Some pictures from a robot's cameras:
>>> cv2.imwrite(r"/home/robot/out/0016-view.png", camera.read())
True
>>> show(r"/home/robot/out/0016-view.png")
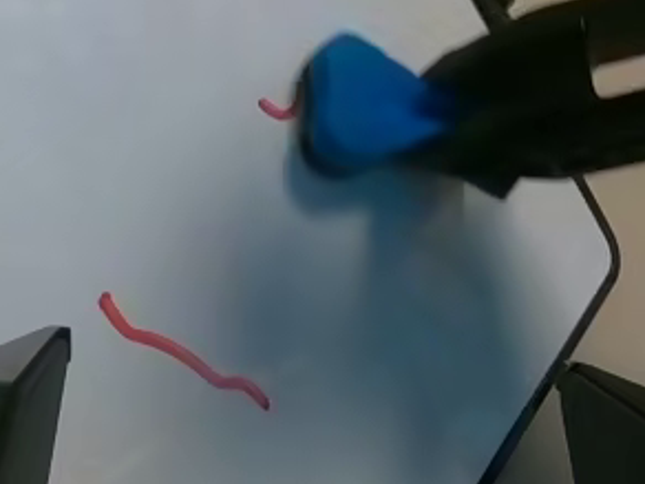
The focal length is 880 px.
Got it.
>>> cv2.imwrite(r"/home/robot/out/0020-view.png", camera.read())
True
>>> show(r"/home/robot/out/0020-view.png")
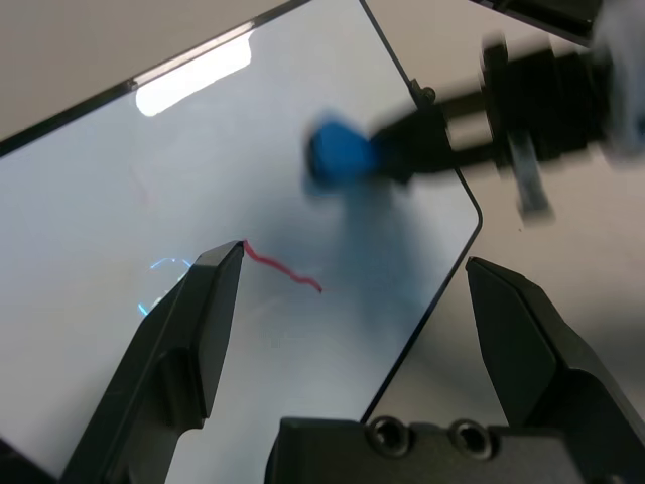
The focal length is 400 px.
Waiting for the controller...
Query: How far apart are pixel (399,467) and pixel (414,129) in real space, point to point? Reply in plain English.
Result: They're about 215 millimeters apart.
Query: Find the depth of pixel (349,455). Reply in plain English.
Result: 57 millimeters.
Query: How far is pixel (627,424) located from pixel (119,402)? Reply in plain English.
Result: About 87 millimeters, straight-line.
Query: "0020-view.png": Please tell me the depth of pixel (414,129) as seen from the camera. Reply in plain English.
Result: Approximately 240 millimeters.
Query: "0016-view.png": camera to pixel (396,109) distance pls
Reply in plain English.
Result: Around 263 millimeters.
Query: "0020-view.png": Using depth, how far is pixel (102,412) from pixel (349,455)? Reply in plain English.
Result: About 41 millimeters apart.
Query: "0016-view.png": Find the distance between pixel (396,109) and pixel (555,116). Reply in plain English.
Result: About 45 millimeters, straight-line.
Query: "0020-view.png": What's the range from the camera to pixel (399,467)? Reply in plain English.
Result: That's 55 millimeters.
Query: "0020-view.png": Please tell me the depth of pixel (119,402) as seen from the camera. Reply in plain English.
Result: 66 millimeters, roughly.
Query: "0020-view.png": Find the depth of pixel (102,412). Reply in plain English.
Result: It's about 65 millimeters away.
